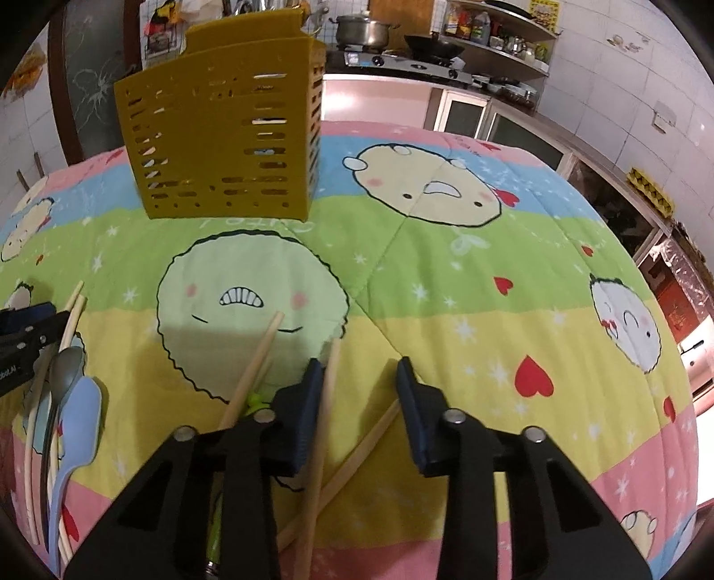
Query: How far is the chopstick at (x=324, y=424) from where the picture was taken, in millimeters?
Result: 108 mm
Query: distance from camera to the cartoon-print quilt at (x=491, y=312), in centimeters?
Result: 15 cm
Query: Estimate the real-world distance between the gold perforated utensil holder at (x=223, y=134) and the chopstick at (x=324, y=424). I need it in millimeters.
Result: 177 mm
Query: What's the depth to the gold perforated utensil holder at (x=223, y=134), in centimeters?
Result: 14 cm
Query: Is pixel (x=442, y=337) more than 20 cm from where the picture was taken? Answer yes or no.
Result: no
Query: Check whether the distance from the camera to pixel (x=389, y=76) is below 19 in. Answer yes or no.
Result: no
